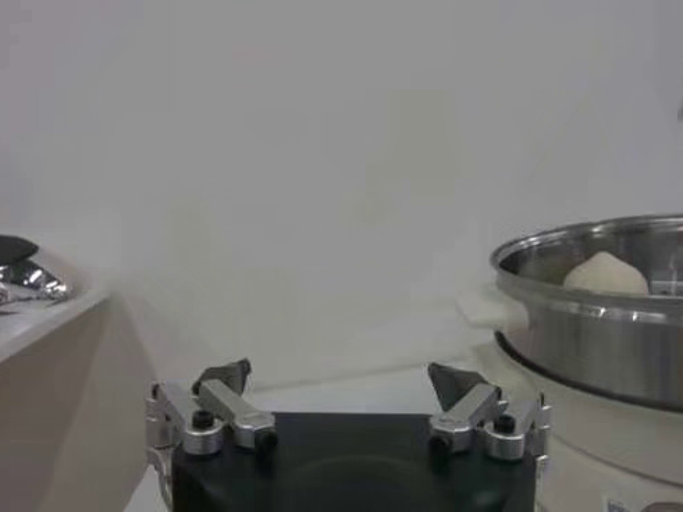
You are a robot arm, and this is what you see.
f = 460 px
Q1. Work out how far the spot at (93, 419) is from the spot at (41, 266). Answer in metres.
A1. 0.284

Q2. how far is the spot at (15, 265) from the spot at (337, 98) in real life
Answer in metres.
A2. 0.498

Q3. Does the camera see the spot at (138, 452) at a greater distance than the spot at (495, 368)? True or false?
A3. true

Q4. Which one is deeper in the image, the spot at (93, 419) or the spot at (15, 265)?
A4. spot at (93, 419)

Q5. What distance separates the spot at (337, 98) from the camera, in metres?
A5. 0.652

